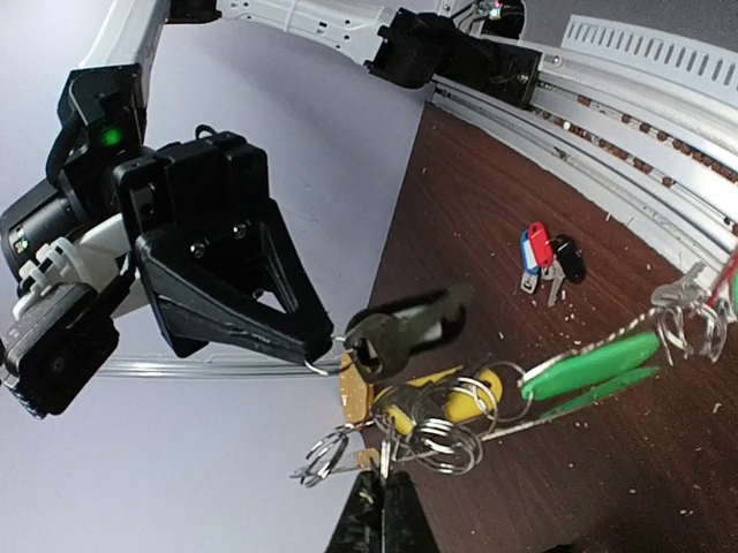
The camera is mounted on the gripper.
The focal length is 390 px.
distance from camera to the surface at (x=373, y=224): 0.758 m.
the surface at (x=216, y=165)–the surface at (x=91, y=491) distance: 0.811 m.
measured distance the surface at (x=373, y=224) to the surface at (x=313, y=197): 0.134 m.
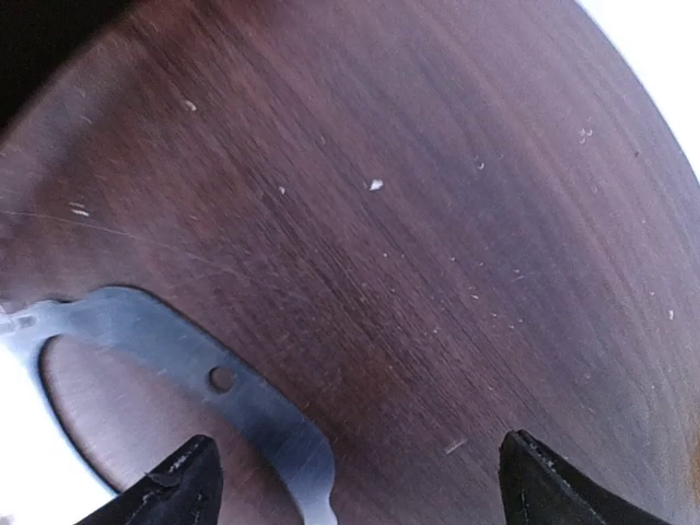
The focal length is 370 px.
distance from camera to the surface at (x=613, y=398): 0.166 m.
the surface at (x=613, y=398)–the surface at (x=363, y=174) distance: 0.184 m.
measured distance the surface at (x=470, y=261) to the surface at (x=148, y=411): 0.140 m.
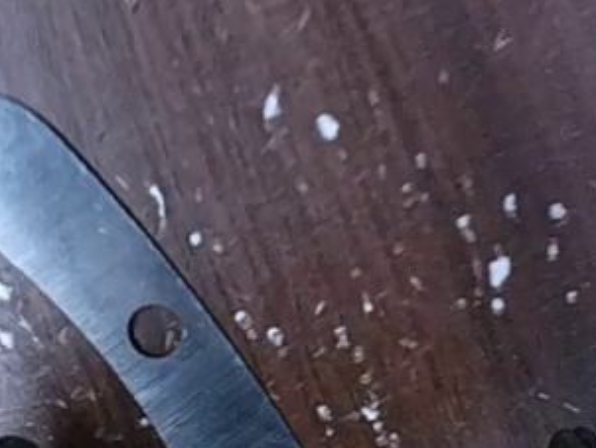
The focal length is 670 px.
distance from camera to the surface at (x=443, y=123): 0.113 m.
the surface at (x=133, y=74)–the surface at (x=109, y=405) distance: 0.056 m.
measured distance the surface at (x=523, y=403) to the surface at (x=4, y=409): 0.093 m.
